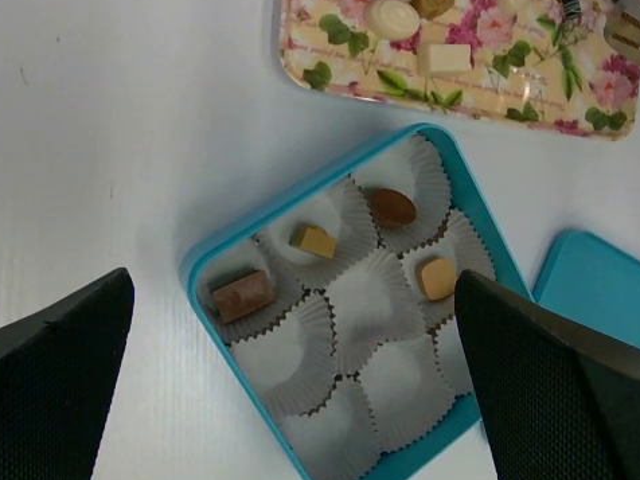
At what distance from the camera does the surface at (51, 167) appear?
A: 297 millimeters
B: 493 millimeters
A
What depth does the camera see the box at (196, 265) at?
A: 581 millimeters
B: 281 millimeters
B
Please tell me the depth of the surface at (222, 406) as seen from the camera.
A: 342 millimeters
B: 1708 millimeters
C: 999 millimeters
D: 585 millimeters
A
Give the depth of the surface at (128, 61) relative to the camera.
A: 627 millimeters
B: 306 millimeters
B
